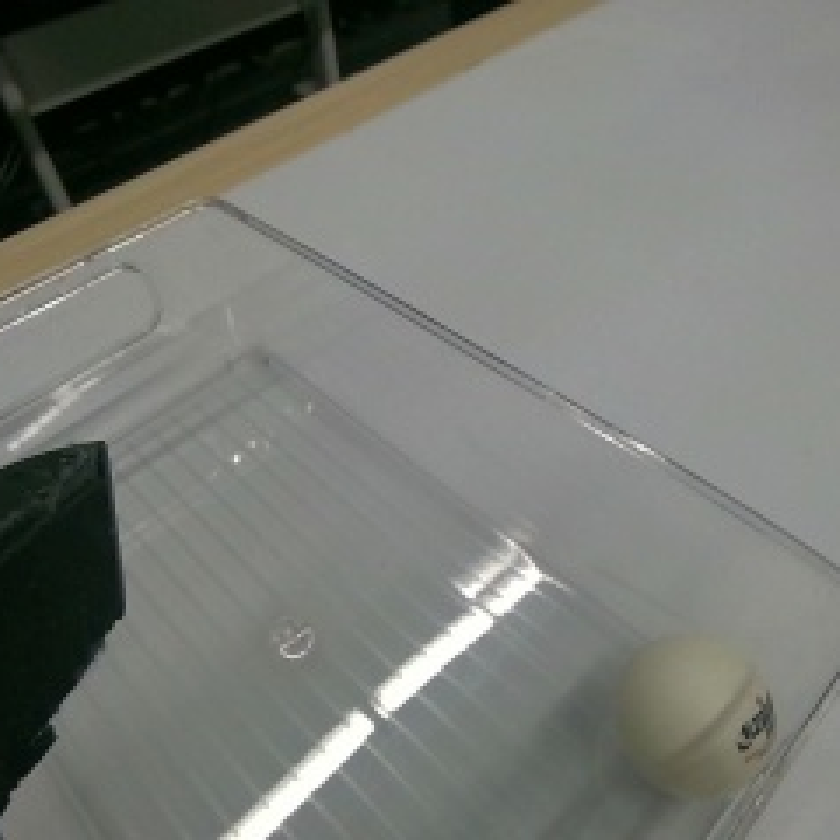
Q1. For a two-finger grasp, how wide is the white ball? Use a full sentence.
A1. The width of the white ball is 0.037 meters.

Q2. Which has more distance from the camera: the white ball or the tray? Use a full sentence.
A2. Depth comparison of the tray and the white ball: the farther is the tray.

